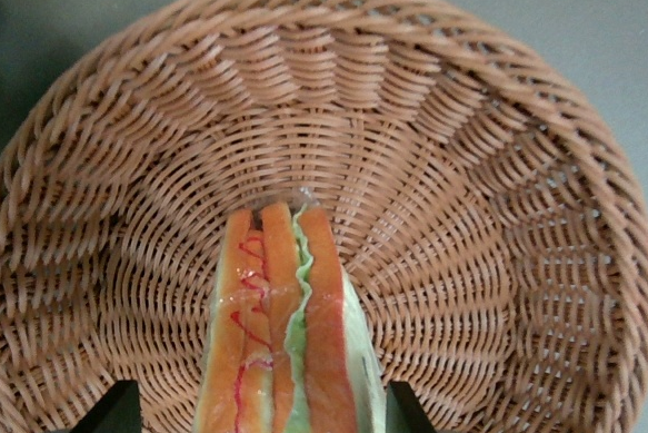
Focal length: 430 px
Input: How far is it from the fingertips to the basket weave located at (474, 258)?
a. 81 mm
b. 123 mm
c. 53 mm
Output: b.
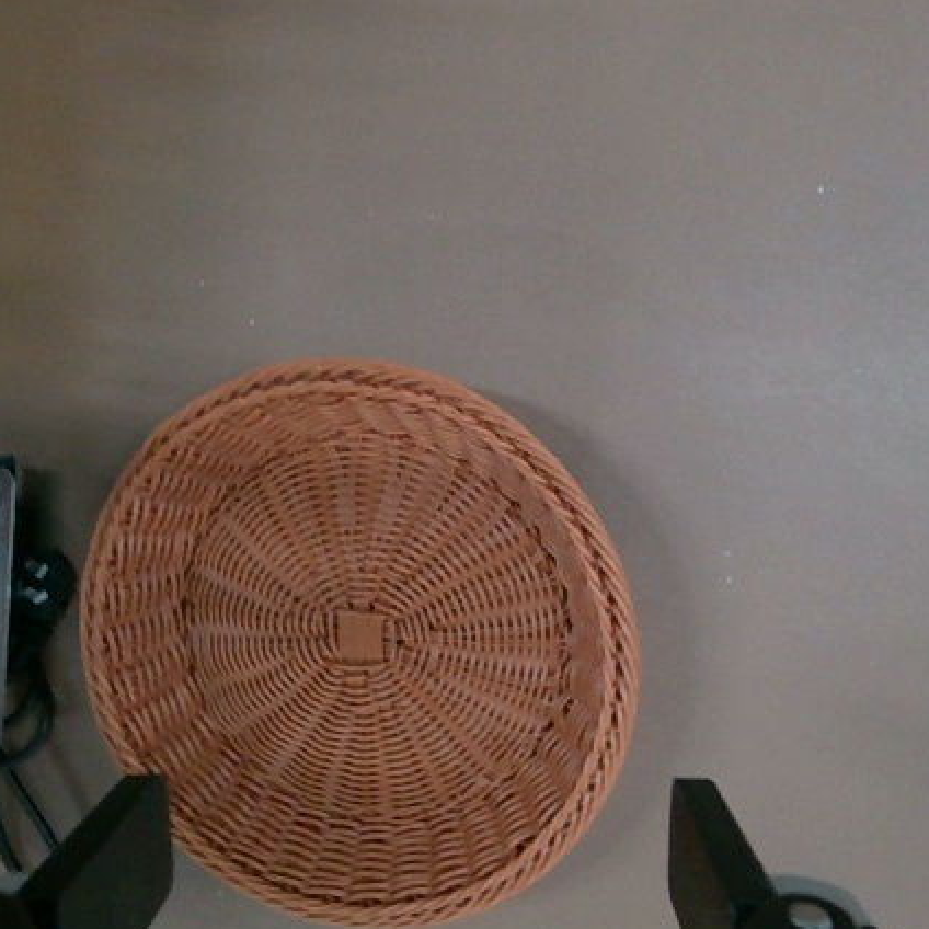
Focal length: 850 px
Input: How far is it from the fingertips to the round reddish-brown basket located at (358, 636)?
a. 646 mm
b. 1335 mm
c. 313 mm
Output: c.
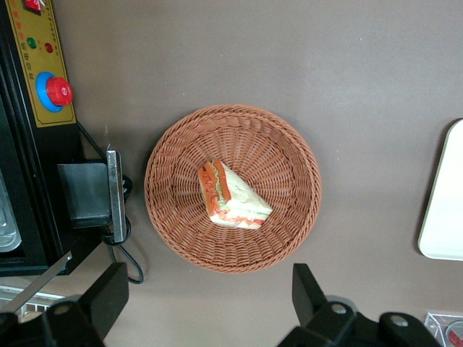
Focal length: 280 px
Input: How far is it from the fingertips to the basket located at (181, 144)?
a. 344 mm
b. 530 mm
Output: a.
